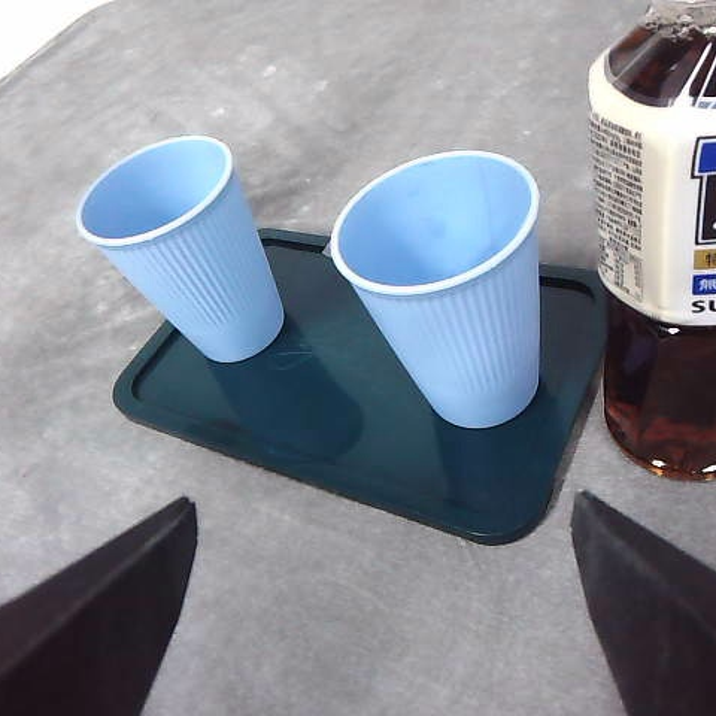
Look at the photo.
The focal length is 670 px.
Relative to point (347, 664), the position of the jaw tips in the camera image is higher.
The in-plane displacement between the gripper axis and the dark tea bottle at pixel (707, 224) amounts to 87 millimetres right and 39 millimetres up.
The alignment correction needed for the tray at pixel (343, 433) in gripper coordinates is 20 millimetres left and 87 millimetres down.
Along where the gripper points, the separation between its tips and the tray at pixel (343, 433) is 198 millimetres.
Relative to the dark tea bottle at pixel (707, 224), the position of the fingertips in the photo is lower.
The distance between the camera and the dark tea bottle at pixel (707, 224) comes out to 182 millimetres.
